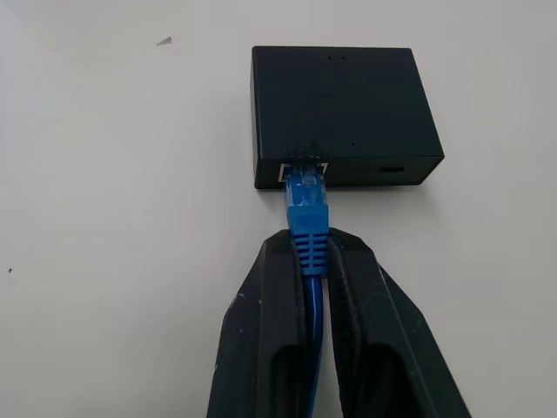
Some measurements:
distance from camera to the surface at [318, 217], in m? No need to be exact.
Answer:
0.09 meters.
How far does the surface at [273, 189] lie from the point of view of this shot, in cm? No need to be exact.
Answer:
11 centimeters.
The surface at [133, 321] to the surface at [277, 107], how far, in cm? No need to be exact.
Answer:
7 centimeters.
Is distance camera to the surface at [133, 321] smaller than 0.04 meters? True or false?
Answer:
False.
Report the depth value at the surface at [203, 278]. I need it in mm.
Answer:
101 millimeters.
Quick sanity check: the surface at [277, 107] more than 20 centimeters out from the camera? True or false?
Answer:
False.
